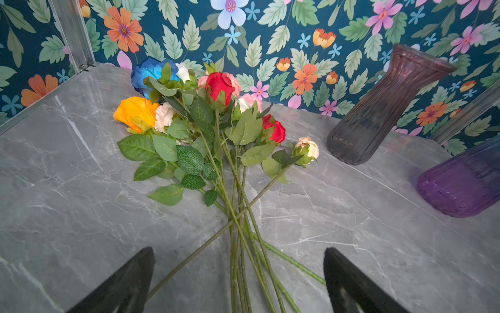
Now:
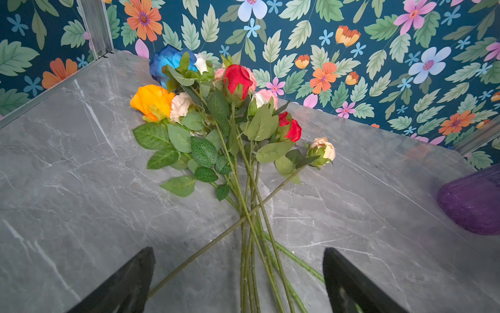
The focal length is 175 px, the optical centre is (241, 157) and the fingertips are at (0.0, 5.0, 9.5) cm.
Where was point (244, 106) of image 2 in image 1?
[228, 112]
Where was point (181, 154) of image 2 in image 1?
[168, 163]
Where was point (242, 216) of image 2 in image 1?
[230, 220]
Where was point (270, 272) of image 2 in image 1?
[260, 271]
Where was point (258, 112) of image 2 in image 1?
[242, 117]
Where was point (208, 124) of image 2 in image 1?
[193, 132]
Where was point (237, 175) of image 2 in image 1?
[223, 179]
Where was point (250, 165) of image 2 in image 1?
[236, 169]
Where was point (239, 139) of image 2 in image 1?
[225, 144]
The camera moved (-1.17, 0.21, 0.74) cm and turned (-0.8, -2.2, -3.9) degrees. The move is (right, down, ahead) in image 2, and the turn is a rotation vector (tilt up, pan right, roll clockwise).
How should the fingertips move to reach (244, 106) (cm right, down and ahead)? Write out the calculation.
Same point in image 1: (228, 112)
Lens distortion: small
With the camera's turn undone = (228, 112) rotated by (0.8, 2.2, 3.9) degrees = (238, 109)
Parallax in x = 238 − 244 = -6 px, too small to triangulate
Depth ≈ 30.4 cm
Right of the camera ≈ 0.5 cm
Down from the camera ≈ -8.3 cm
From the fingertips = (right, down, depth) − fingertips = (0.5, -8.3, 30.4) − (0.0, 5.0, 9.5) = (0.5, -13.3, 20.9) cm
Would the fingertips close on that exact spot? no
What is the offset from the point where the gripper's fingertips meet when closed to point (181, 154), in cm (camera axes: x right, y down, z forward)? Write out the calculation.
Same point in image 1: (168, 163)
Lens distortion: small
With the camera's turn undone = (168, 163) rotated by (0.8, 2.2, 3.9) degrees = (176, 156)
Parallax in x = 176 − 181 = -5 px, too small to triangulate
Depth ≈ 27.6 cm
Right of the camera = (x − centre x) × depth / focal length = (181 − 241) × 27.6 / 175 = -9.5 cm
Down from the camera = (y − centre y) × depth / focal length = (154 − 157) × 27.6 / 175 = -0.5 cm
From the fingertips = (right, down, depth) − fingertips = (-9.5, -0.5, 27.6) − (0.0, 5.0, 9.5) = (-9.5, -5.5, 18.1) cm
Would the fingertips close on that exact spot? no
